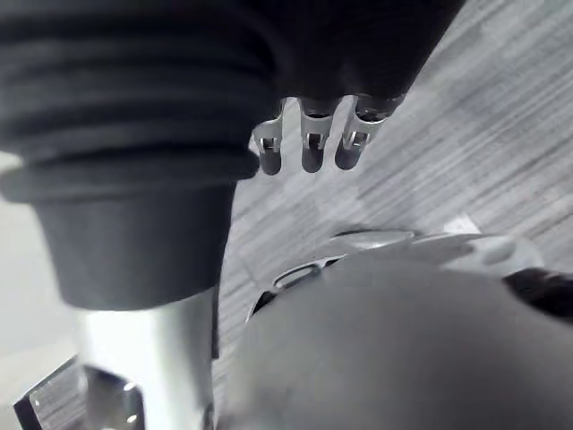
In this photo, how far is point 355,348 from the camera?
3.31 inches

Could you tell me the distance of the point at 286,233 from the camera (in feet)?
2.125

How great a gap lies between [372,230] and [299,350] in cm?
53.0

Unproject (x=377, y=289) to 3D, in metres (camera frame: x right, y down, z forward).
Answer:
(0.037, 0.025, 0.101)

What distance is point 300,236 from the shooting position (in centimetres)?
63.6

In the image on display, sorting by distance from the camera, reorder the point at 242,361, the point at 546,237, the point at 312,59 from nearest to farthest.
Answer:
the point at 312,59 < the point at 242,361 < the point at 546,237

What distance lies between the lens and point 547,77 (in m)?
0.483

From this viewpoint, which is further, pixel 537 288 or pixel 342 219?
pixel 342 219

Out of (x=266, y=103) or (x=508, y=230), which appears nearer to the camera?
(x=266, y=103)

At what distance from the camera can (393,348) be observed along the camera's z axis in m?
0.079

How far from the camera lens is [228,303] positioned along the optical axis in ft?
2.290

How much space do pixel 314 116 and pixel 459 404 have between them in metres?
0.131

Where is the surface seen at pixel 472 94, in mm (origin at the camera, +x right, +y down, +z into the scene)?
(376, -251, 524)

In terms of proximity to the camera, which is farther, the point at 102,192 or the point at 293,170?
the point at 293,170

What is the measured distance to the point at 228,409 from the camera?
0.122m

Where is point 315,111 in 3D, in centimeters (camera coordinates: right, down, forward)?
(1.7, -5.3, 12.8)

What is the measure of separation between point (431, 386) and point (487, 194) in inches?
22.82

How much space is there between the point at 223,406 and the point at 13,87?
13.7 cm

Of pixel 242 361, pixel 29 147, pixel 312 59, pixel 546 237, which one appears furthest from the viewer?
pixel 546 237

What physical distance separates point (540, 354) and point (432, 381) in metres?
0.027

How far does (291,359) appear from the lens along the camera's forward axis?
91 mm

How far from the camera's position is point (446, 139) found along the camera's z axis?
0.537m

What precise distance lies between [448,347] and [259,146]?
138mm
